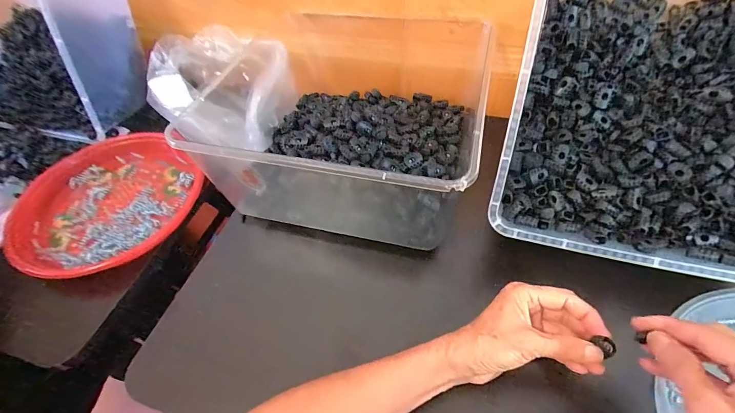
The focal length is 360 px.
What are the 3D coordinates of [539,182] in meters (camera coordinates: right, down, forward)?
(0.174, -0.024, 0.366)

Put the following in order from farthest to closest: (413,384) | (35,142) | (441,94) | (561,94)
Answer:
(35,142) → (441,94) → (561,94) → (413,384)

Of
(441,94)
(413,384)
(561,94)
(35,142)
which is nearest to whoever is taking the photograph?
(413,384)

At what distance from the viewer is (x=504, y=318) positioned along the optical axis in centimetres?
30.3

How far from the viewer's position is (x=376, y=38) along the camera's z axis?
54.4 cm

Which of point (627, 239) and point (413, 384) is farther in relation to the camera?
point (627, 239)

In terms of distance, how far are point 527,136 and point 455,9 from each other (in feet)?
0.696

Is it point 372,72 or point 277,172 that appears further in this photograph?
point 372,72

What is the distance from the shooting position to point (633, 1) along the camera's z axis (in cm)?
39.3

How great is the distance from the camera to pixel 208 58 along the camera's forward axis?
58.7 cm

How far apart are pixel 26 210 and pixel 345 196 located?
1.589 feet

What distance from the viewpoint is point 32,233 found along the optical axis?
1.602ft

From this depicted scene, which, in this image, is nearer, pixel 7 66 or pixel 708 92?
pixel 708 92

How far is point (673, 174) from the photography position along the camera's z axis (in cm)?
35.0

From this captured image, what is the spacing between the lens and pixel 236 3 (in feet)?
1.954

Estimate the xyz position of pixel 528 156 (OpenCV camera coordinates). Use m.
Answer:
(0.164, -0.051, 0.369)

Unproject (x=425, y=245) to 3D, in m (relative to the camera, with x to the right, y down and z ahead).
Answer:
(0.063, 0.043, 0.397)

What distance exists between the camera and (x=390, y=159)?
405 mm

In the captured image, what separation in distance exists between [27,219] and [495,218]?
650mm

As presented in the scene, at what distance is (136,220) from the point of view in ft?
1.603

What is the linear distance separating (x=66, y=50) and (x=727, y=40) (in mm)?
806

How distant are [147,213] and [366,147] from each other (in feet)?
1.026

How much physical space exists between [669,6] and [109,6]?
2.598 ft
